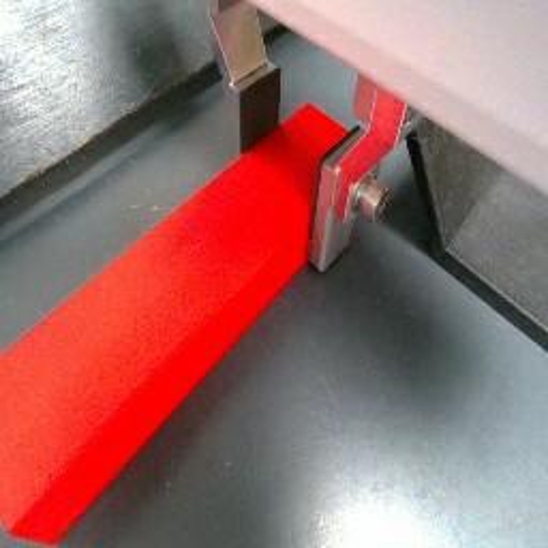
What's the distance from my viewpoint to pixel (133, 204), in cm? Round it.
Looks like 16cm.
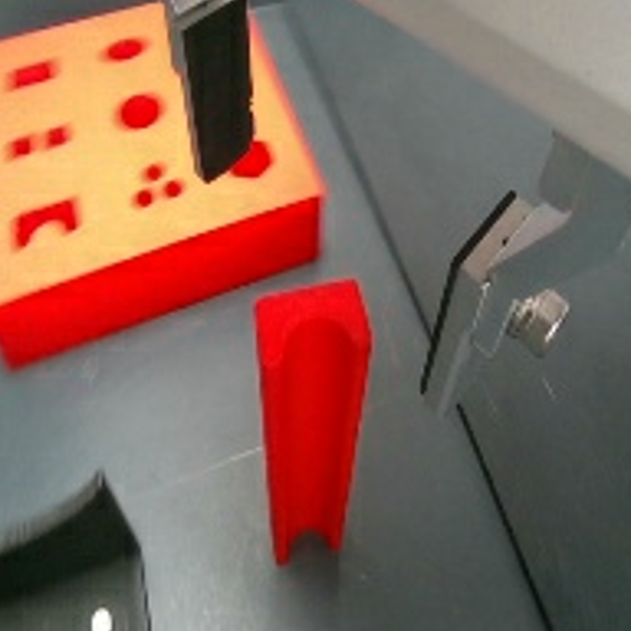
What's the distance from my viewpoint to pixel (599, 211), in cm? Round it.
Looks like 9cm.
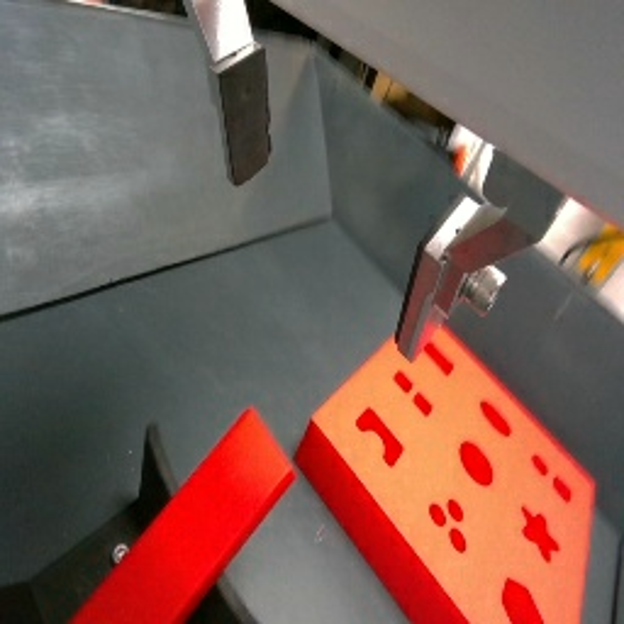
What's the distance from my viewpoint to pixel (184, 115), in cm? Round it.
Looks like 44cm.
